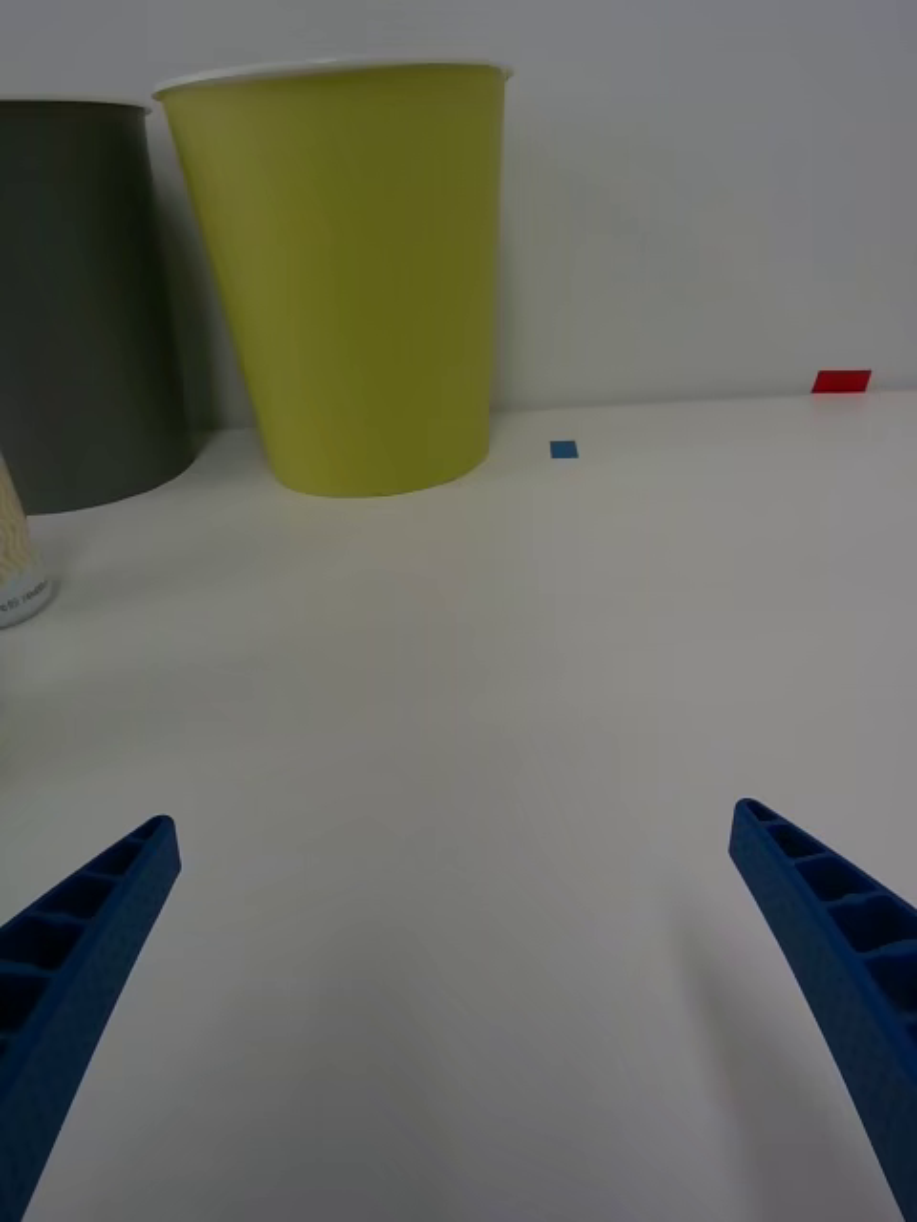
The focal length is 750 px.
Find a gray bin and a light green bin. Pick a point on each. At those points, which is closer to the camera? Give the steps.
Gray bin: pixel (75, 308), depth ≈ 45.1 cm
Light green bin: pixel (354, 268), depth ≈ 41.0 cm
Compare the depths: 41.0 < 45.1
Closer: light green bin
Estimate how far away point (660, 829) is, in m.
0.236
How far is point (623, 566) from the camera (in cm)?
38.7
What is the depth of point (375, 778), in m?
0.264
